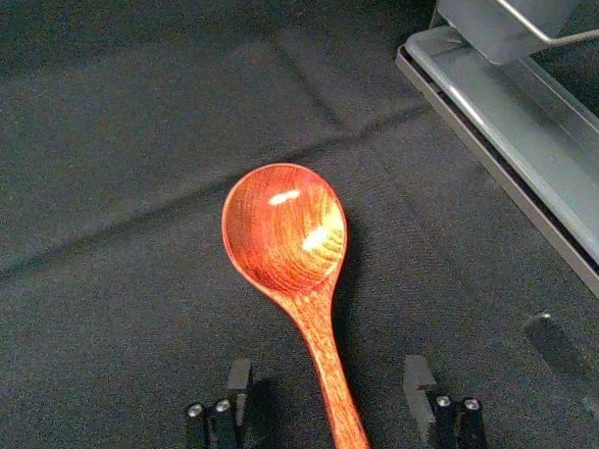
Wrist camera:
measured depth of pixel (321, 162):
24.1 cm
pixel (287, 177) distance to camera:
20.9 cm
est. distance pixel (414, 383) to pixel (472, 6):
19.4 cm
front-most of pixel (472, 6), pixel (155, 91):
pixel (472, 6)
